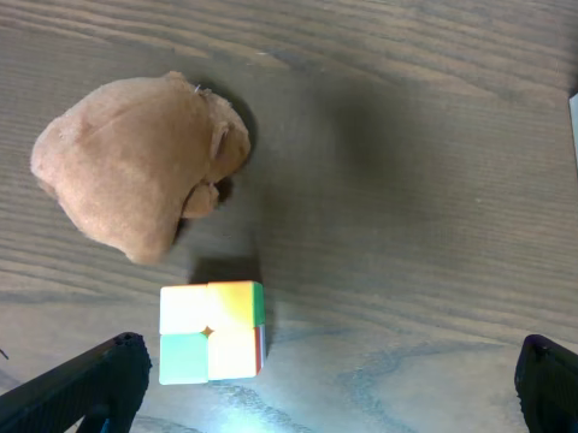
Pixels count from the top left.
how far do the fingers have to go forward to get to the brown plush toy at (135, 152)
11.2 centimeters
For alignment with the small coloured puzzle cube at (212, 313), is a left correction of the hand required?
yes
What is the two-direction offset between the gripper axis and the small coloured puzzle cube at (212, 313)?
5.9 centimeters left; 6.3 centimeters down
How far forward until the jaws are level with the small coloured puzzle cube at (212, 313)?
9.0 centimeters
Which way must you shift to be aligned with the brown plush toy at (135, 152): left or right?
left
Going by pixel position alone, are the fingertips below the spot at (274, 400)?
no
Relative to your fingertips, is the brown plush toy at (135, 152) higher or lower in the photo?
higher
